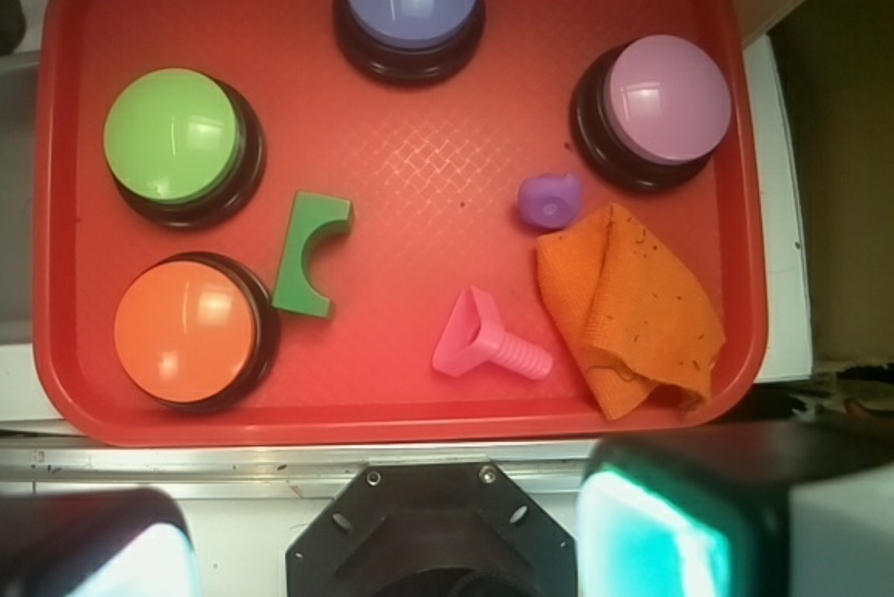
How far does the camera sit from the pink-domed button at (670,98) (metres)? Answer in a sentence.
In camera coordinates, the pink-domed button at (670,98) has a depth of 0.26 metres.
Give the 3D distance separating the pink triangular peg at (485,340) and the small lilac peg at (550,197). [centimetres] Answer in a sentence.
Measured in 3D, the distance from the pink triangular peg at (485,340) to the small lilac peg at (550,197) is 8 centimetres.
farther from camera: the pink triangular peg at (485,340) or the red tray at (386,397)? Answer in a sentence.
Comparing how far the pink triangular peg at (485,340) and the red tray at (386,397) are from the camera, the farther is the red tray.
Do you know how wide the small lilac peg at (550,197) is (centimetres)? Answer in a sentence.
Side to side, the width of the small lilac peg at (550,197) is about 3 centimetres.
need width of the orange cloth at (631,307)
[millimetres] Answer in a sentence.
A grasp on the orange cloth at (631,307) requires a jaw opening of about 80 millimetres.
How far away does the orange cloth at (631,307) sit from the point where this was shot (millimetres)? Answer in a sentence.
The distance between the lens and the orange cloth at (631,307) is 254 millimetres.
